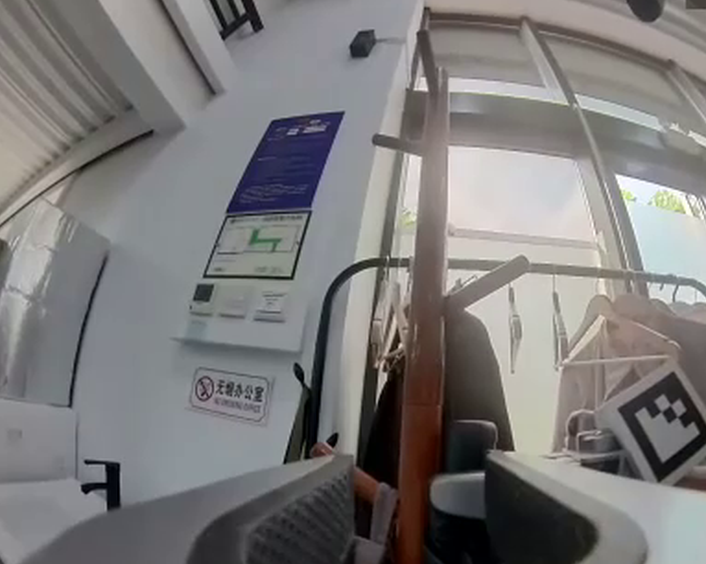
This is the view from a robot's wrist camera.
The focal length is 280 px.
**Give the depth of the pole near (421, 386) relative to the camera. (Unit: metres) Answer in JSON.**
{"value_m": 0.202}

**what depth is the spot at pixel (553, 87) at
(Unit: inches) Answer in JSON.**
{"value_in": 50.9}

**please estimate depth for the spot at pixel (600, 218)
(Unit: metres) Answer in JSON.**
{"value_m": 0.890}

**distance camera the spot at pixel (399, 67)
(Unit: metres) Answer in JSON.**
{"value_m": 1.115}

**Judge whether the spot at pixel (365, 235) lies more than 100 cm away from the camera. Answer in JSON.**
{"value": false}

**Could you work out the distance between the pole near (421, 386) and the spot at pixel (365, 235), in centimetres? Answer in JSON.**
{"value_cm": 62.3}

